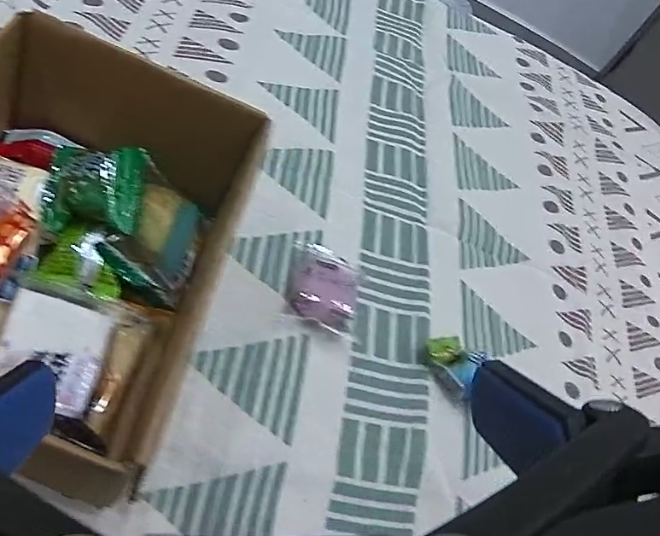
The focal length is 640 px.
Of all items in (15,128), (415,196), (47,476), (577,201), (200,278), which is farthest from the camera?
(577,201)

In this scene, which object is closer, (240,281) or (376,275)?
(240,281)

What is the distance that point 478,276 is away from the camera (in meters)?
0.488

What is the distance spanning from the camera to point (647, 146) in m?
0.720

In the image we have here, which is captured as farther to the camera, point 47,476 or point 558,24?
point 558,24

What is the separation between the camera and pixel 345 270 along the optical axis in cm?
40.4

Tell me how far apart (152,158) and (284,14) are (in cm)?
28.3

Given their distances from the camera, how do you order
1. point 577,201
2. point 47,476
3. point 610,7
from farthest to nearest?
point 610,7 → point 577,201 → point 47,476

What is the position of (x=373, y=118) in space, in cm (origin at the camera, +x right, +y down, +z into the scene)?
(3.9, -12.9, 54.1)

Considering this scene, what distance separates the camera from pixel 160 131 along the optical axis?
34.2 centimetres

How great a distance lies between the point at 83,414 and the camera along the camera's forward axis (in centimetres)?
24.7

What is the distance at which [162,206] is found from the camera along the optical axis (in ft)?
1.102

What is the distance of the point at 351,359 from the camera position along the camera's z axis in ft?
1.295

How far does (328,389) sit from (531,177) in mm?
329

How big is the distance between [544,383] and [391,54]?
13.94 inches

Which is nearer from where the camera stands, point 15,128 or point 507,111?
point 15,128

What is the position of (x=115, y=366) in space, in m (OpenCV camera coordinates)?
(-0.100, 0.048, 0.285)

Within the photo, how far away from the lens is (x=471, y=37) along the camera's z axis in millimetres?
686

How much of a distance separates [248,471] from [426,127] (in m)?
0.356

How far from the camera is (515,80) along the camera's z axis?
673 mm

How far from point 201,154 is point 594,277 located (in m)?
0.384

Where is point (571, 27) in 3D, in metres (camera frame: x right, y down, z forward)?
(0.722, -0.682, 1.670)

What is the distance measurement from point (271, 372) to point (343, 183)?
17.4cm
